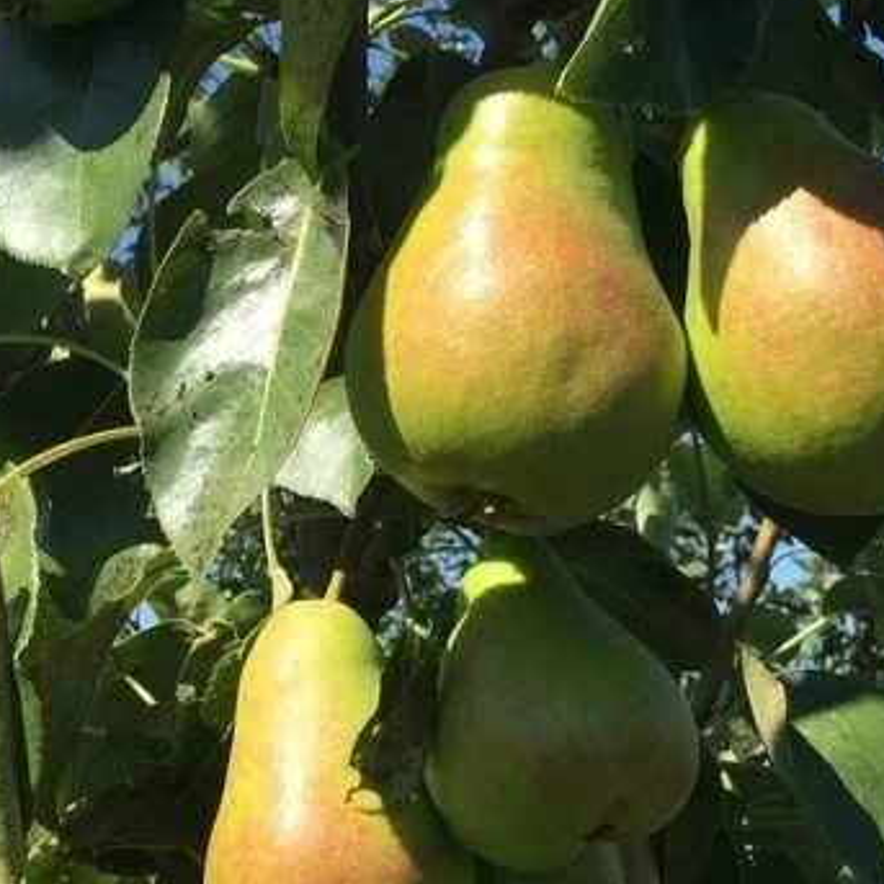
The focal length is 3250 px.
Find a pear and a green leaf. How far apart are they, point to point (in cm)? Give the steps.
Pear: pixel (516, 320), depth: about 67.3 cm
Green leaf: pixel (233, 354), depth: about 72.7 cm
Offset in the image plane: about 6.2 cm
Depth offset = 72.7 - 67.3 = 5.4 cm
Distance = sqrt(offset in the image plane^2 + depth offset^2) = sqrt(6.2^2 + 5.4^2) = 8.2 cm
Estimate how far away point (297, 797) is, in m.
0.736
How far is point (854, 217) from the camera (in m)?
0.688
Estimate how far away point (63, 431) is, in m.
0.928
